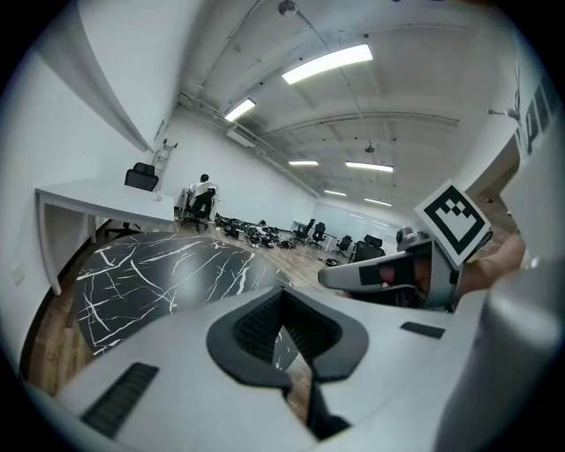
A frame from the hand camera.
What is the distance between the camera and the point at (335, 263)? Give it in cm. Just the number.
366.3
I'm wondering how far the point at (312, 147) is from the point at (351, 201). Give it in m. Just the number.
3.273
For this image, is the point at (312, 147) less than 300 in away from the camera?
Yep
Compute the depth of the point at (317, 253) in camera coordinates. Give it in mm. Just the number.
4816
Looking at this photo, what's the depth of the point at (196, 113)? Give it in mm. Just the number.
2962
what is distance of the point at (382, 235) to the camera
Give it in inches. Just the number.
206.1
